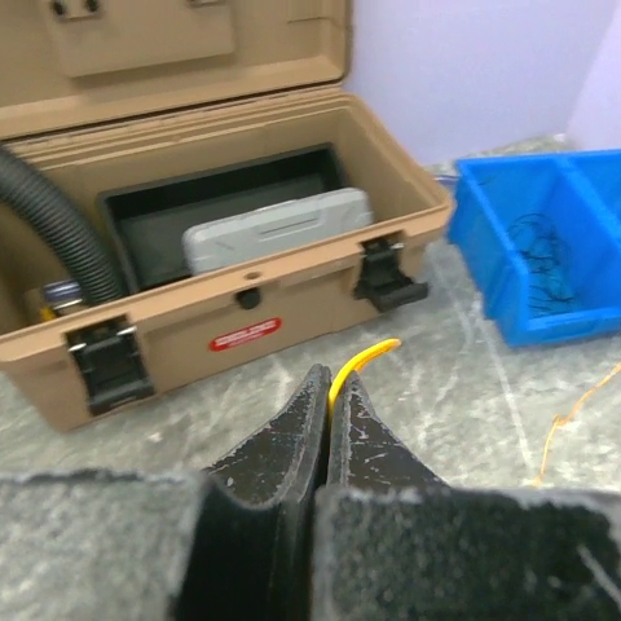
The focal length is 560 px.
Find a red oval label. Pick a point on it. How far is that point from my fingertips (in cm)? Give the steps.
Where the fingertips would meet: pixel (337, 379), depth ≈ 14.9 cm
Red oval label: pixel (258, 330), depth ≈ 57.5 cm
Ahead = object depth − fingertip depth = 57.5 − 14.9 = 42.6 cm
Right of the fingertips ≈ -9.9 cm
Down from the fingertips ≈ -0.1 cm
Straight-line distance = √(ahead² + right² + down²) = √(42.6² + (-9.9)² + (-0.1)²) = 43.7 cm
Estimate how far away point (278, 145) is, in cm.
66.3
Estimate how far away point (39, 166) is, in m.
0.55
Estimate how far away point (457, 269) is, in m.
0.75
